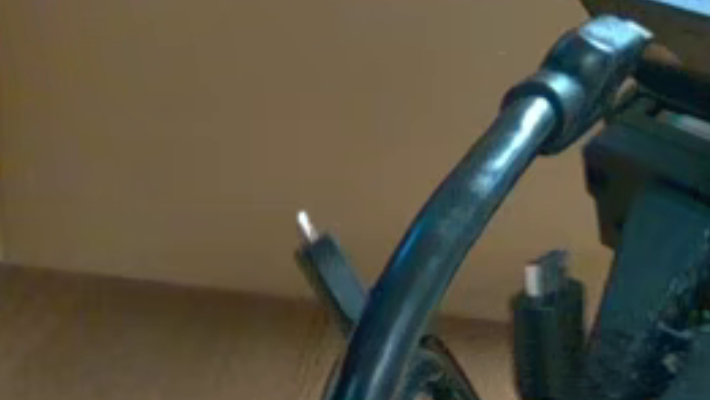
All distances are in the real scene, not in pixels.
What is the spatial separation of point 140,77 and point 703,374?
2.706 feet

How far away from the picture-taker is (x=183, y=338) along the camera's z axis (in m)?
0.874

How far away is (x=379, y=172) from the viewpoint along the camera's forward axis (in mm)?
917

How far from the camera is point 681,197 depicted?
0.637 ft

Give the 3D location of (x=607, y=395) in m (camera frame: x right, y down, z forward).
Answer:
(0.051, 0.040, 0.178)

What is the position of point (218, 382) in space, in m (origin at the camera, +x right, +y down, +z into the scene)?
(-0.125, 0.167, 0.802)

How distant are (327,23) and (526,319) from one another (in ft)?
2.363

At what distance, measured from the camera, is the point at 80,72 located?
93.3cm

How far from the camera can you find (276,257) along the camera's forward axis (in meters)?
0.965

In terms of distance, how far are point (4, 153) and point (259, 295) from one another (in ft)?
1.063

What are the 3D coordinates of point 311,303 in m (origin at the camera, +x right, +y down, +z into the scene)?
(-0.048, 0.114, 0.965)

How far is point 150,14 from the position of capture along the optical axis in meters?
0.902

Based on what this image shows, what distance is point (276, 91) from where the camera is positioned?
90.7 cm

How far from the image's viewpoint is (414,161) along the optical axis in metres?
0.906

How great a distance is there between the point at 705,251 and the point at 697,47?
1.95 inches

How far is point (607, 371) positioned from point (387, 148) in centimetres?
73.2

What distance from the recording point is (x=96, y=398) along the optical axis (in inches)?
30.10
